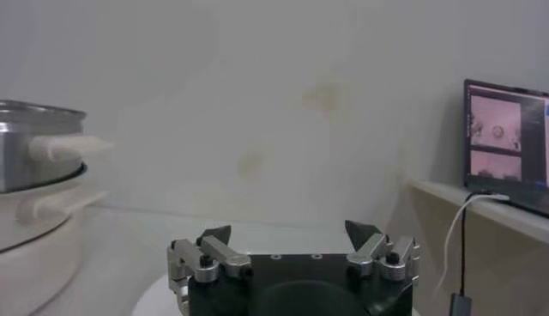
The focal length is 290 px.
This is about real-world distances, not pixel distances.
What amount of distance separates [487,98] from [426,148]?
0.172 meters

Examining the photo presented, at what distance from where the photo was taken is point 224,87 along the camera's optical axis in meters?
0.608

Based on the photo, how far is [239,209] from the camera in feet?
2.122

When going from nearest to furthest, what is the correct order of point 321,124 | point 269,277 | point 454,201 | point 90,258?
point 269,277 → point 90,258 → point 454,201 → point 321,124

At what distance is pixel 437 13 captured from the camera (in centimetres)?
63.9

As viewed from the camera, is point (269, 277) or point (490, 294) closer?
point (269, 277)

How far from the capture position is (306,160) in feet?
2.137

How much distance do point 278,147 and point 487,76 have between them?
1.750ft

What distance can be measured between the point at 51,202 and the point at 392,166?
25.25 inches

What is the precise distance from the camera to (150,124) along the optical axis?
1.972 feet

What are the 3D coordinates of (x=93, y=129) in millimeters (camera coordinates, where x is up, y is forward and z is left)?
(67, 591, 387)

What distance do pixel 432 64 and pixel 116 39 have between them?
697 millimetres

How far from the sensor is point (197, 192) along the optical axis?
0.631 m

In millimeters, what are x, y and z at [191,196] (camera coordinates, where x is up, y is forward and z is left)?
(-77, 630, 191)

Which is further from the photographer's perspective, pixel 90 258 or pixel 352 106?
pixel 352 106

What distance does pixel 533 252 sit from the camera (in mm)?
673

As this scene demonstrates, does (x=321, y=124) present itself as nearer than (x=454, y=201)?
No

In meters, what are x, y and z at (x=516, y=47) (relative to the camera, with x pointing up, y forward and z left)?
(0.272, 0.676, -0.573)

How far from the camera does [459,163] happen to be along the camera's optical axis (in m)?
0.703

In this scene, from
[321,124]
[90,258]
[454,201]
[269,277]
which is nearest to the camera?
[269,277]

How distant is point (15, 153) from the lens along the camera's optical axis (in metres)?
0.255

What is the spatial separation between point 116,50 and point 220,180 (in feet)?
1.133

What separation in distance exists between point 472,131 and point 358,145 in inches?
9.85
